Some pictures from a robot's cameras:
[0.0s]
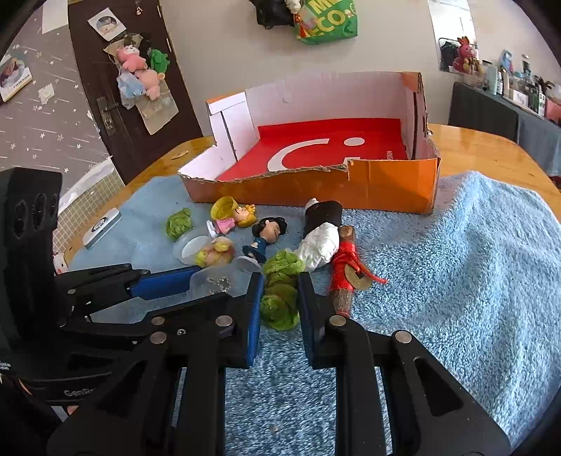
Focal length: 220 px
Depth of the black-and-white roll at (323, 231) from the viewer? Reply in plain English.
The black-and-white roll at (323, 231) sits 140 millimetres from the camera.

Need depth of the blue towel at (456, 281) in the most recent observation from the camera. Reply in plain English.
The scene depth at the blue towel at (456, 281) in the most recent observation is 106 millimetres.

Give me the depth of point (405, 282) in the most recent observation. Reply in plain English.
The depth of point (405, 282) in the most recent observation is 121 millimetres.

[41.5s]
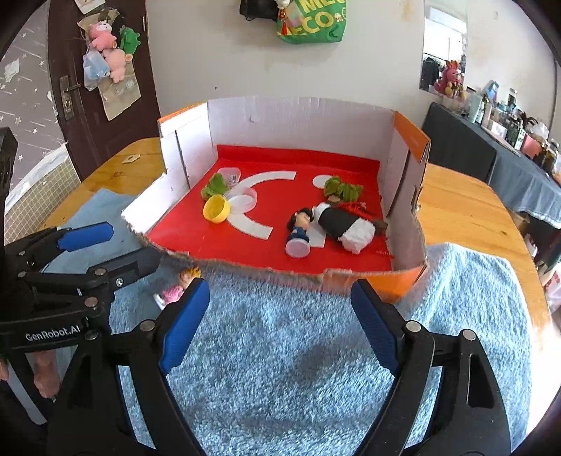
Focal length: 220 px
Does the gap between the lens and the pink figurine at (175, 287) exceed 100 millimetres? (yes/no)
Yes

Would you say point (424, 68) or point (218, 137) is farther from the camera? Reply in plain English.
Comparing point (424, 68) with point (218, 137), the object at greater depth is point (424, 68).

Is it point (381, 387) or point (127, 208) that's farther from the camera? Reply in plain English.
Of point (381, 387) and point (127, 208), the more distant from the viewpoint is point (127, 208).

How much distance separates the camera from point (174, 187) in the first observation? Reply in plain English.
The range from the camera to point (174, 187) in the first observation is 338 millimetres.

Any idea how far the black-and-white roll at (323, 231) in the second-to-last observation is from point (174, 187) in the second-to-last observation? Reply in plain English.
Straight-line distance, the black-and-white roll at (323, 231) in the second-to-last observation to point (174, 187) in the second-to-last observation: 295 millimetres.

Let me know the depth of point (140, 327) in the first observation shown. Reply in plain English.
Point (140, 327) in the first observation shown is at a depth of 78 millimetres.

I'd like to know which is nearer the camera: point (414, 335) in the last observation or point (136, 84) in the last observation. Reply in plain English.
Depth-wise, of point (414, 335) in the last observation and point (136, 84) in the last observation, the nearer is point (414, 335) in the last observation.

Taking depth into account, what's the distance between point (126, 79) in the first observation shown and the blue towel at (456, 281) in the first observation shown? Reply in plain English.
Between point (126, 79) in the first observation shown and the blue towel at (456, 281) in the first observation shown, the distance is 1520 millimetres.

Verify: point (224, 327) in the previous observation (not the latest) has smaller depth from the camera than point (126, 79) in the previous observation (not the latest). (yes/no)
Yes

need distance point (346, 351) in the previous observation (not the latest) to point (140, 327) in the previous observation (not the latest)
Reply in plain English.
The distance of point (346, 351) in the previous observation (not the latest) from point (140, 327) in the previous observation (not the latest) is about 89 millimetres.

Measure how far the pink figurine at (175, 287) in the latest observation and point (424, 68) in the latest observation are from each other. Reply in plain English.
Measured in 3D, the distance from the pink figurine at (175, 287) in the latest observation to point (424, 68) in the latest observation is 1405 millimetres.

